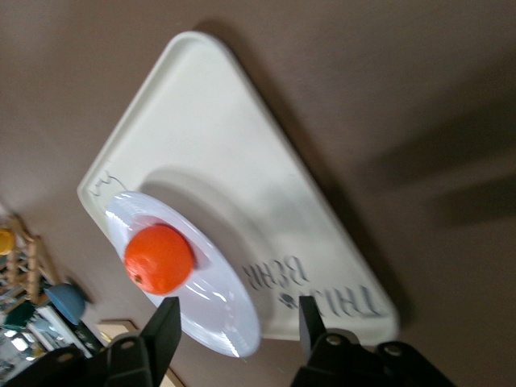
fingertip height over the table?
Approximately 9.3 cm.
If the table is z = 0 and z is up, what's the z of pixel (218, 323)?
Approximately 2.5 cm.
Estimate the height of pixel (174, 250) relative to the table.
Approximately 3.3 cm.
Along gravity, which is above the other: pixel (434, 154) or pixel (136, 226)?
Pixel (136, 226).
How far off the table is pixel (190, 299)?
Approximately 2.1 cm.
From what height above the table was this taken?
Approximately 16.7 cm.
